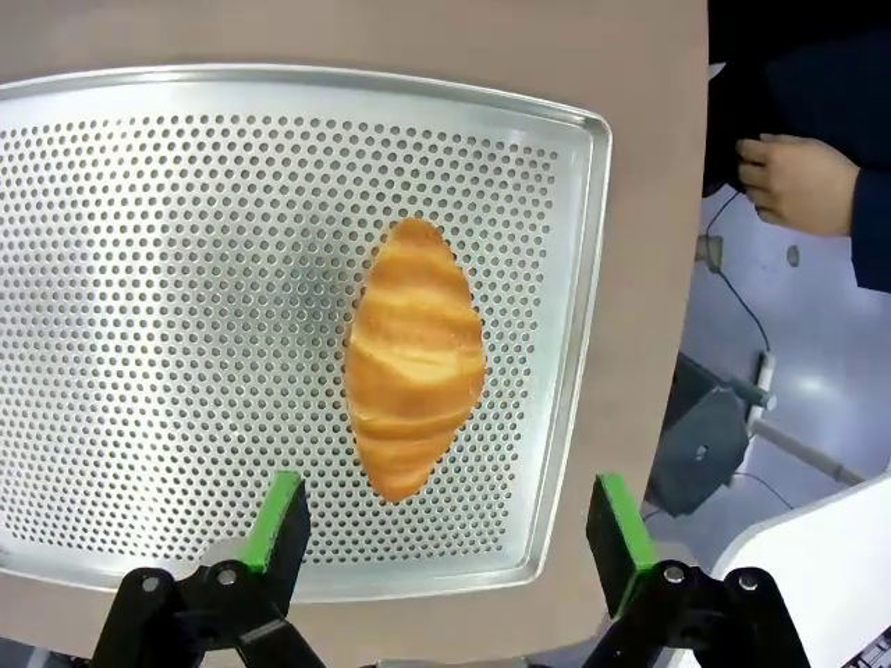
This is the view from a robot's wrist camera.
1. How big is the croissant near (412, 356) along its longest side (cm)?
14.1
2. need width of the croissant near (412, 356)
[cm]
6.7
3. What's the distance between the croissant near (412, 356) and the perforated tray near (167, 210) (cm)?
14.4
